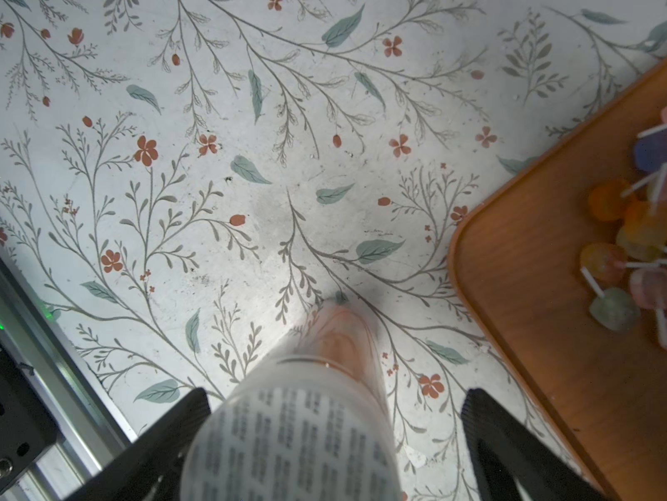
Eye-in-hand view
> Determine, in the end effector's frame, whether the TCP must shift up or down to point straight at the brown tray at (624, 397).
Down.
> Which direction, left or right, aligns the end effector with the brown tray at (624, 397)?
Right.
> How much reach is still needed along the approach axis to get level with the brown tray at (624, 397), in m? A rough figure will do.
0.05 metres.
